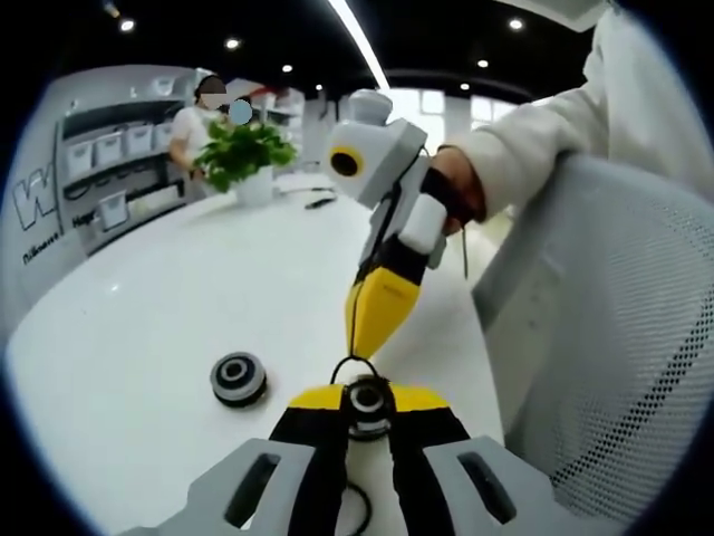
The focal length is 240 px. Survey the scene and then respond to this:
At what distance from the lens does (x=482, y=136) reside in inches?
6.89

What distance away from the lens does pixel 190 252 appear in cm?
37.5

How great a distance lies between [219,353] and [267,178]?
27.38 inches

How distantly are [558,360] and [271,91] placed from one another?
4.818 meters

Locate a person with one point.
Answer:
(206, 117)

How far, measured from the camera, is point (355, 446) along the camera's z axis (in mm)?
113

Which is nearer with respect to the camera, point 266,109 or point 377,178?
point 377,178

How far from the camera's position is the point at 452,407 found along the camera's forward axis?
0.134 metres

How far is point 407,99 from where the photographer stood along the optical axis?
12.987 ft

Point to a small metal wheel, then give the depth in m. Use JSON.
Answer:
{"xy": [368, 398], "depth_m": 0.126}

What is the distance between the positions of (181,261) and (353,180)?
371 millimetres

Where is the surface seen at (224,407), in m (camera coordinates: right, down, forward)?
(-0.099, 0.095, 0.127)

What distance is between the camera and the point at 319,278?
0.287 m

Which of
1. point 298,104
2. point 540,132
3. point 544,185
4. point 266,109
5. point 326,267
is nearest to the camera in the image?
point 540,132

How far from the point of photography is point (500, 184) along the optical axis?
0.176 meters

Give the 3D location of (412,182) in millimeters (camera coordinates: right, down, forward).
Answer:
(33, -61, 148)

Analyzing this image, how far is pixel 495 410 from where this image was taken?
0.125m

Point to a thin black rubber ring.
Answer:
[355, 364]

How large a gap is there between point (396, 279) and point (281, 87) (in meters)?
4.964

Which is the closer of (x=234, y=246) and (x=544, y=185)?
(x=544, y=185)
